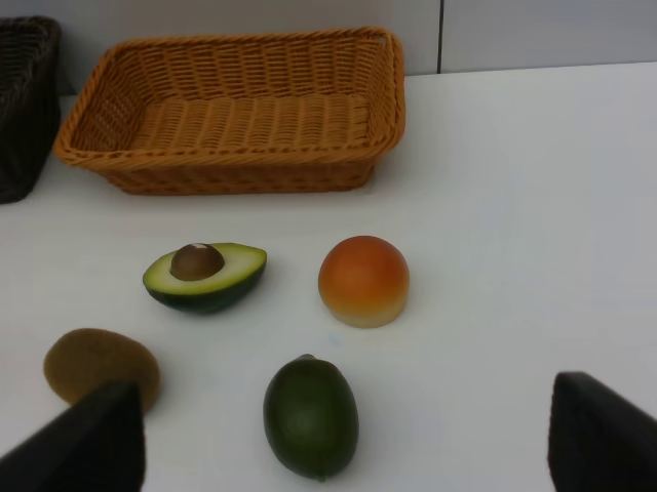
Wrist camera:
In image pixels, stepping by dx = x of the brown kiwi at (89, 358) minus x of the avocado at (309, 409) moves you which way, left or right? left
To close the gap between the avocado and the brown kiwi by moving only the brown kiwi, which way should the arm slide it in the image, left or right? right
